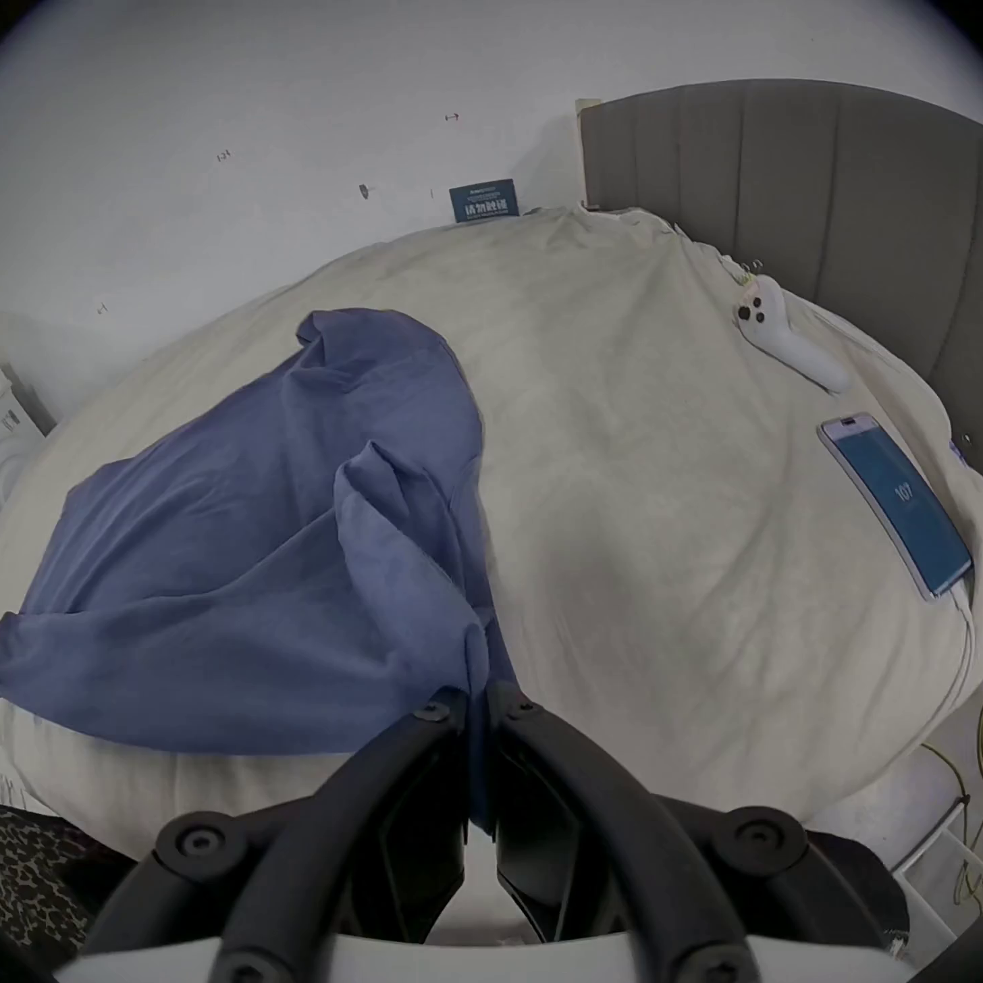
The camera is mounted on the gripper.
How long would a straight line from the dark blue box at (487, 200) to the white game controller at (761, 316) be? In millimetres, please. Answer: 933
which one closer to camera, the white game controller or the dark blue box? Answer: white game controller
